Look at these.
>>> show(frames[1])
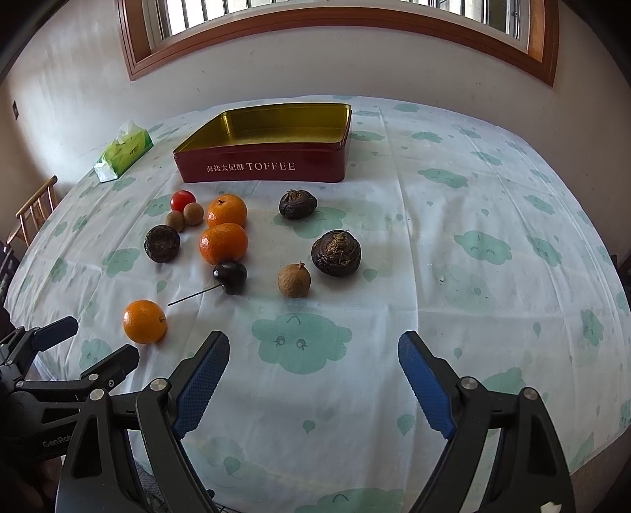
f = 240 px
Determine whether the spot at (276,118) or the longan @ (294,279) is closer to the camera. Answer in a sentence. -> The nearer one is the longan @ (294,279).
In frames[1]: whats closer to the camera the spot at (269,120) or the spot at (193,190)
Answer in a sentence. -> The spot at (193,190) is closer to the camera.
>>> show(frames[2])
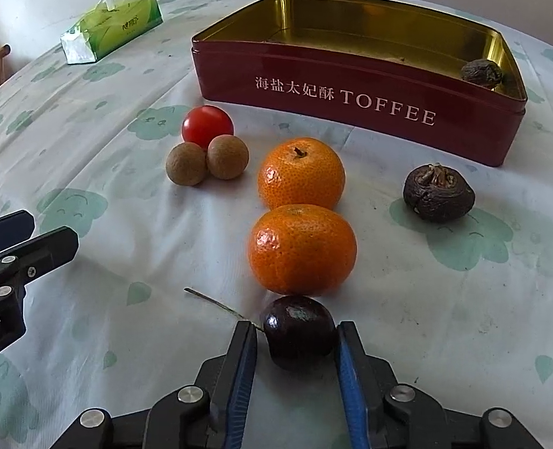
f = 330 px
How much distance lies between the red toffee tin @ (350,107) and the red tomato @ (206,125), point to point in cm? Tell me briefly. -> approx 9.1 cm
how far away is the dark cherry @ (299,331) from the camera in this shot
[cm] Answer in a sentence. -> I'd say 10.8 cm.
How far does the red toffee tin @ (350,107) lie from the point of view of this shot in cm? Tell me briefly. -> Somewhere near 20.1 cm.
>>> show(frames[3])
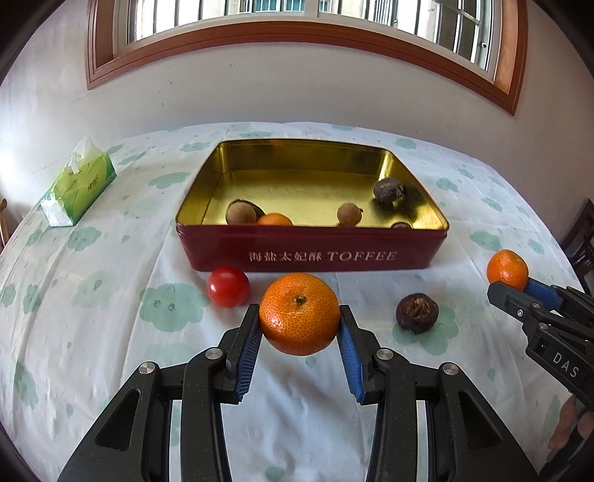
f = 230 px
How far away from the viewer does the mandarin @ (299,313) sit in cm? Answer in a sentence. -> It's about 9.7 cm away.
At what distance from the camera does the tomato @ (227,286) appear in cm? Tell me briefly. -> Roughly 15.2 cm.
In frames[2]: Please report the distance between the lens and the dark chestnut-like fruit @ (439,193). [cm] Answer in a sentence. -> Its depth is about 14.5 cm.
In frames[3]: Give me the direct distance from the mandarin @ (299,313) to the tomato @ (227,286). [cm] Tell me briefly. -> About 7.4 cm.
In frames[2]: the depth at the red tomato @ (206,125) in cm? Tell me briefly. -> Close to 18.5 cm.
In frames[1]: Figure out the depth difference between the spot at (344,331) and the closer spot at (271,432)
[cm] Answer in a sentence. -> The spot at (344,331) sits 4.0 cm further back.
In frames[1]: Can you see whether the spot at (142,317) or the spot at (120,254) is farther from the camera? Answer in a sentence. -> The spot at (120,254) sits farther back.
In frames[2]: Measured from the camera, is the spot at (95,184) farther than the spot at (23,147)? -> Nope.
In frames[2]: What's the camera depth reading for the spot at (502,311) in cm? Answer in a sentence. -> The depth is 12.2 cm.
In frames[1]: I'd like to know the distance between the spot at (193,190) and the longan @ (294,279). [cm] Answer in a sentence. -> I'd say 22.4 cm.
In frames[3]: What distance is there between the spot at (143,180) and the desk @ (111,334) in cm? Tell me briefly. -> 26.0 cm or so.
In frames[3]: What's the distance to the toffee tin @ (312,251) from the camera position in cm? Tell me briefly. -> Somewhere near 17.5 cm.
